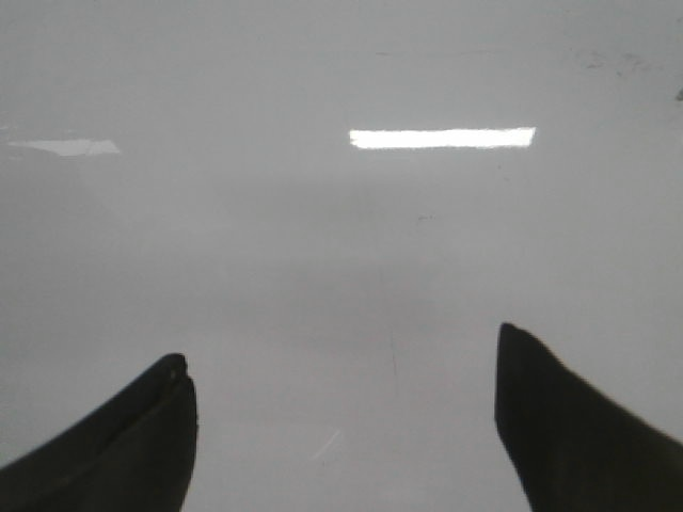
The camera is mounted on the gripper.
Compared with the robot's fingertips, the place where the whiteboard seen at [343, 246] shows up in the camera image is higher.
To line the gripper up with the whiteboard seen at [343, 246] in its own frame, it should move 1 millimeter left and 49 millimeters down.
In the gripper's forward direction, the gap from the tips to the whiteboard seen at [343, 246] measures 217 millimeters.
